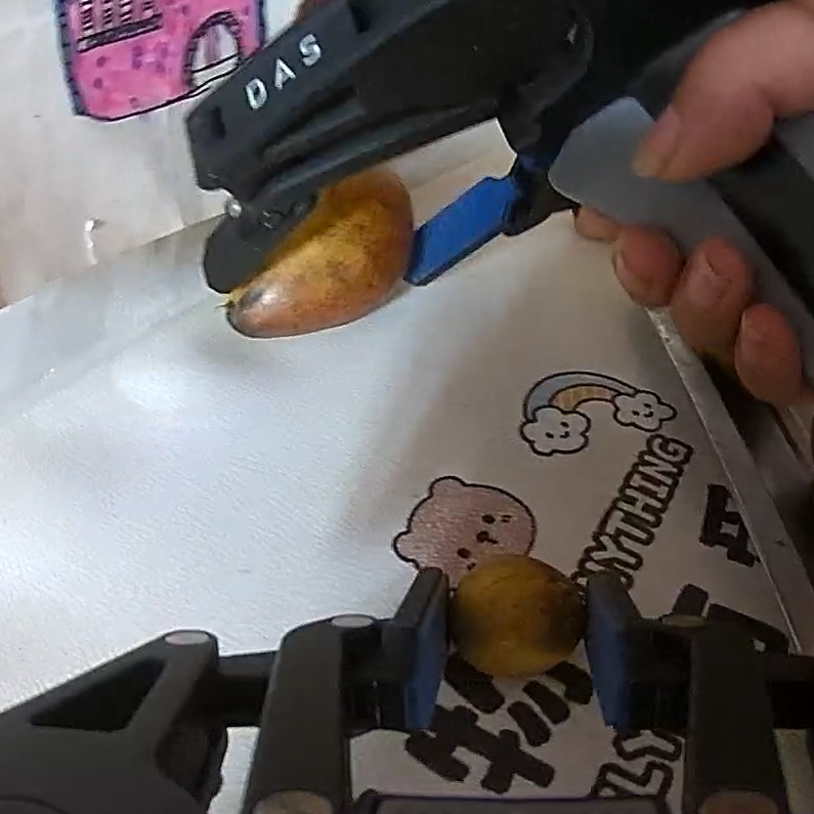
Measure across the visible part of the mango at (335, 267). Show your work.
Actual size ≈ 6.6 cm
Edge pixels: (270, 338), (407, 191)
Size in pixels = √((407 − 270)² + (338 − 191)²) = 201 px
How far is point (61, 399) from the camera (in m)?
0.20
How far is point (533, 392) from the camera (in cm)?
24.7
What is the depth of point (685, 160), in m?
0.14
